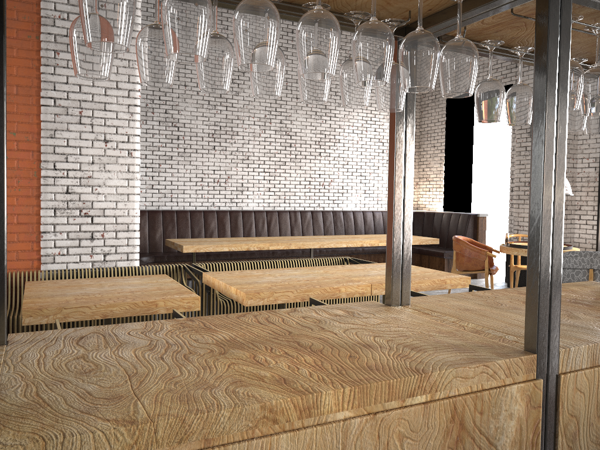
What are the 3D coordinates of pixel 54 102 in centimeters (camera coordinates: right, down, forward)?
(-214, -97, 454)

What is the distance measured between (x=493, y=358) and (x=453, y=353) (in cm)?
9

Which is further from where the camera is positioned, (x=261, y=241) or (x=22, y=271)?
(x=261, y=241)

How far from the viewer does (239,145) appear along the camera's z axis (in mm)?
9062

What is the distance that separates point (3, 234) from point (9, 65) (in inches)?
151

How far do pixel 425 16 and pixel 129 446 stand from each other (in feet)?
4.65

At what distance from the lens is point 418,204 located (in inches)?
428

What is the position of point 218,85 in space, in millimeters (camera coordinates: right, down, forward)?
(-205, -326, 1313)

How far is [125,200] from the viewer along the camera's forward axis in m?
4.83

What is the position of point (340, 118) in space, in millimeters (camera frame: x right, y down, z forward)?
(770, -1837, 9967)

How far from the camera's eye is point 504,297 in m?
1.97

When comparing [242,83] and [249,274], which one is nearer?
[249,274]

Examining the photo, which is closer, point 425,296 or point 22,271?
point 425,296

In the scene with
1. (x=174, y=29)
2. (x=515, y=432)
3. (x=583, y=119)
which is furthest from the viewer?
(x=583, y=119)

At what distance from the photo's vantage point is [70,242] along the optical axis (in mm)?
4632

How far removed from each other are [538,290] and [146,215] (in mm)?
7310

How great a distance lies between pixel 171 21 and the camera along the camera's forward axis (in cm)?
98

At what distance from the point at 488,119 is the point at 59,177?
394cm

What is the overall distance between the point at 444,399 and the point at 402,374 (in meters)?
0.12

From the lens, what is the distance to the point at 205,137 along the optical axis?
8801mm

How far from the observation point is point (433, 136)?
10.5 metres

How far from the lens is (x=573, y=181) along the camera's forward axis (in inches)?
302

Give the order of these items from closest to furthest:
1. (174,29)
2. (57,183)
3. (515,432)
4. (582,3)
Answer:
(174,29) < (515,432) < (582,3) < (57,183)
